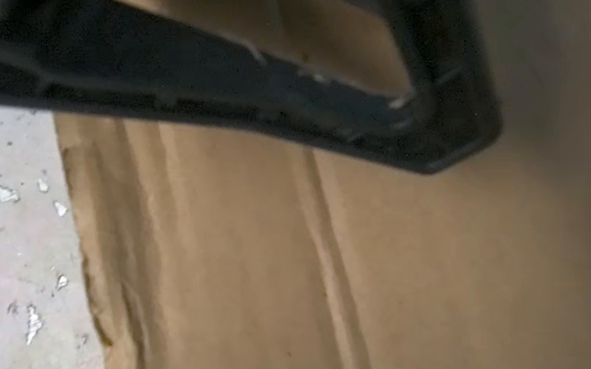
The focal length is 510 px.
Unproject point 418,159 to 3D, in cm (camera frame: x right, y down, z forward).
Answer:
(2.0, -0.4, 8.7)

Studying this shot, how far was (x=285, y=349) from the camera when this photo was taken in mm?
107

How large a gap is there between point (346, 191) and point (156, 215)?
43 mm

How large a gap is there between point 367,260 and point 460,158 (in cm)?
3.2

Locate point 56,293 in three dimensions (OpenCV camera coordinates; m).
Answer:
(-0.076, 0.033, 0.157)

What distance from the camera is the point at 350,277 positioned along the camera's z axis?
0.109 m

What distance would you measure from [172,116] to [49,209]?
0.112m

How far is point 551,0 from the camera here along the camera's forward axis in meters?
0.114

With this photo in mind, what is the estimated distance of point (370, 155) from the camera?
0.085 meters

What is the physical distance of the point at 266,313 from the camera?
10.9 cm

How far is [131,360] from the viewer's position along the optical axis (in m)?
0.108

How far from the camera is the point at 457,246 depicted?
108 millimetres

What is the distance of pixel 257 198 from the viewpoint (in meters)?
0.113

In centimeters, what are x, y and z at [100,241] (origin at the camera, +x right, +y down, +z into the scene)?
(-4.4, 1.2, 11.3)

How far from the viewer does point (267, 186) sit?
114 millimetres
